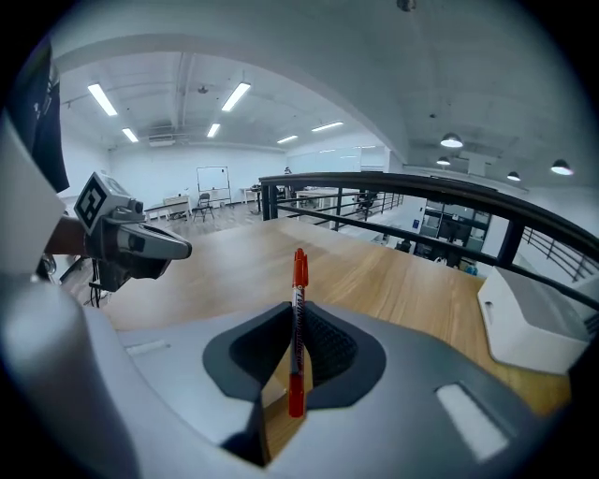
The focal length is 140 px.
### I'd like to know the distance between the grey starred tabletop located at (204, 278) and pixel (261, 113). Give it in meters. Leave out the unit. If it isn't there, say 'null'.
null

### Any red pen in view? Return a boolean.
true

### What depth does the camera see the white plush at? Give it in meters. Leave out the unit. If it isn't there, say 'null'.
null

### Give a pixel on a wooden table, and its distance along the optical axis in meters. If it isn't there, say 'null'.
(393, 281), 0.29m

